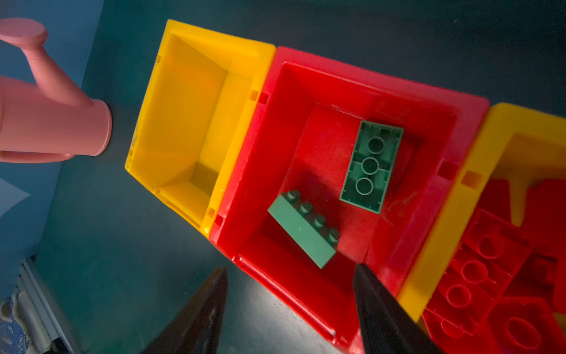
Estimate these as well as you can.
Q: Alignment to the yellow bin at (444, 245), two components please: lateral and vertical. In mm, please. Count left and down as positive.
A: (-79, -11)
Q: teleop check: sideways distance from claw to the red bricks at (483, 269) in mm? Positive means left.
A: -106
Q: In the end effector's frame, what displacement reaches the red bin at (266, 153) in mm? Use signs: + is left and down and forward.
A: (18, -27, 91)
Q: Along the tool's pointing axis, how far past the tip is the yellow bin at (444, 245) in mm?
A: 14
